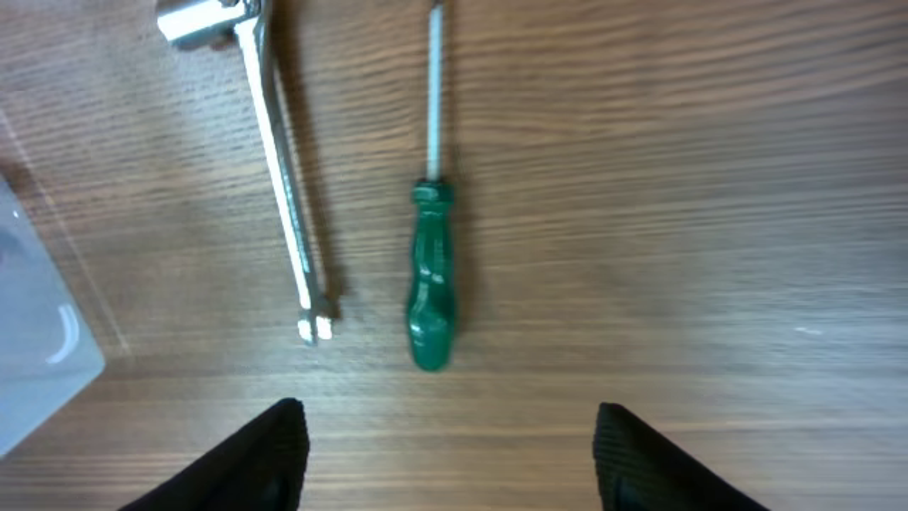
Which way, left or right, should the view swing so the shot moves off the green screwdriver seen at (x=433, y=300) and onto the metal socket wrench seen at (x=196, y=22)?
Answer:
Left
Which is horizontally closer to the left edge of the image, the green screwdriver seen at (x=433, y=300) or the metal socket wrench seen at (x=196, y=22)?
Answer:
The metal socket wrench
